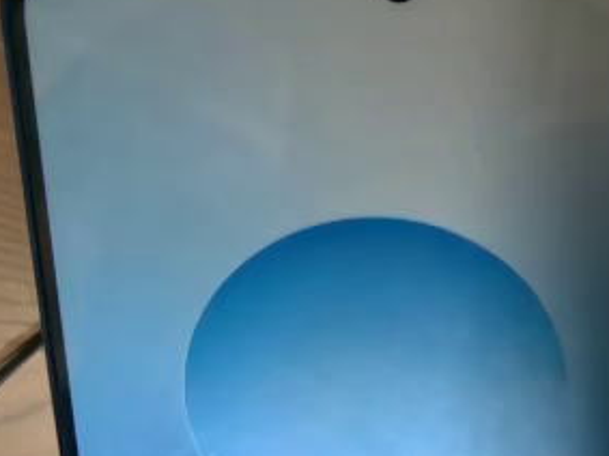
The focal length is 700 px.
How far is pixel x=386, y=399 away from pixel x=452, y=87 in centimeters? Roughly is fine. 4
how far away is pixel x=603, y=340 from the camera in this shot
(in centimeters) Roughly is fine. 7
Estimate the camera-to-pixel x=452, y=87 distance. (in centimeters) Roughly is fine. 7
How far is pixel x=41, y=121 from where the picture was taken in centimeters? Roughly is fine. 7
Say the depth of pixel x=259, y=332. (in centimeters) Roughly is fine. 8
